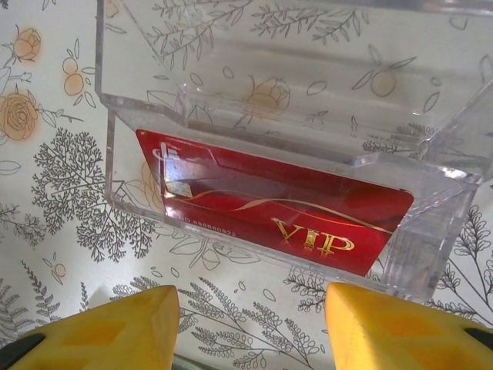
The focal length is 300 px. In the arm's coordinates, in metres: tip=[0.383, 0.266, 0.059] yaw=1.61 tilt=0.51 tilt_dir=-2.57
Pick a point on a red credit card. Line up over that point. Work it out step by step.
Red credit card: at (331, 220)
Spot straight below the gripper: (277, 263)
Offset right in the image ≈ 0.024 m
Offset up in the image ≈ 0.024 m
Image right, in the arm's axes = (cos(yaw), sin(yaw)) = (cos(1.61), sin(1.61)) = (-0.039, 0.999)
Image up, in the arm's axes = (-sin(yaw), cos(yaw)) = (-0.999, -0.039)
Move = offset right × image right + offset up × image up = 0.024 × (-0.039, 0.999) + 0.024 × (-0.999, -0.039) = (-0.025, 0.023) m
Target = tip + move = (0.383, 0.266) + (-0.025, 0.023) = (0.358, 0.289) m
Length of the move = √((-0.025)² + 0.023²) = 0.034 m
Already lined up (within 0.02 m)? 0.034 ≥ 0.02, so no
